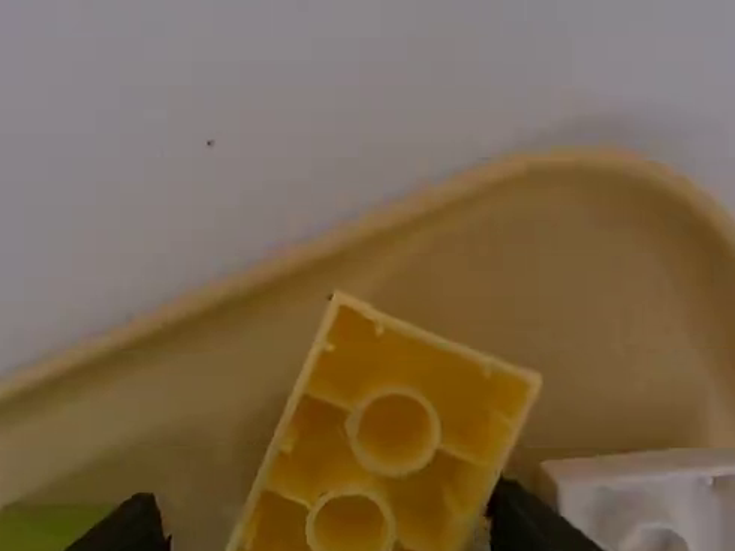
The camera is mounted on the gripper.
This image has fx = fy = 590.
Query: If the robot turns its camera a little to the right, does the tray near (581, 166) move toward the middle of the view?
Result: yes
Query: Is the tray near (581, 166) closer to the image's right edge than to its left edge?
Result: yes
